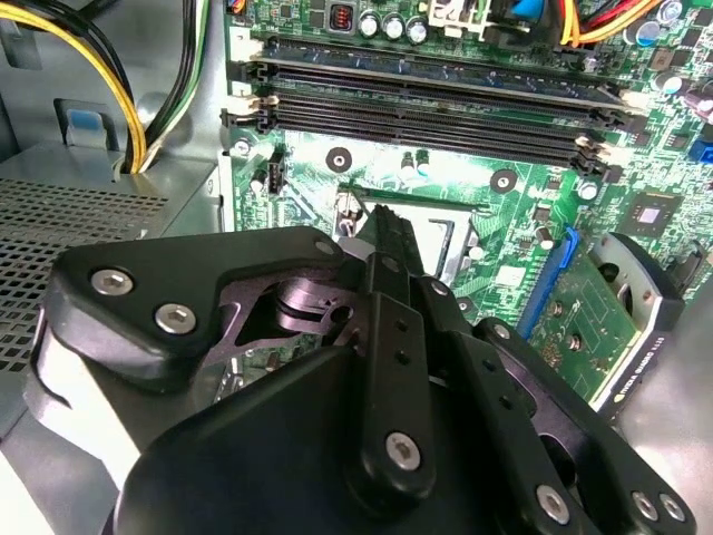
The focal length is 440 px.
Query: Need the farther of the spot at 516,305 and the spot at 292,303 from the camera.
Result: the spot at 516,305
Query: Is it more than 140 millimetres from the camera to the spot at 538,340?
Result: yes
Query: Which has the larger depth value, the spot at 291,77 or the spot at 142,436?
Result: the spot at 291,77
Query: Can you measure the spot at 516,305 to the spot at 142,436? Don't use digits.
Result: two hundred seventeen millimetres
Query: Roughly how far is the spot at 292,303 from the spot at 291,77 in the actual scene? Don't use digits.
Result: one hundred five millimetres
Query: If you stretched a string from the spot at 538,340 straight to the spot at 597,441, how long would it be? Don't use digits.
Result: one hundred forty-two millimetres
Query: is the spot at 349,494 further away than 30 millimetres from cam
Result: yes
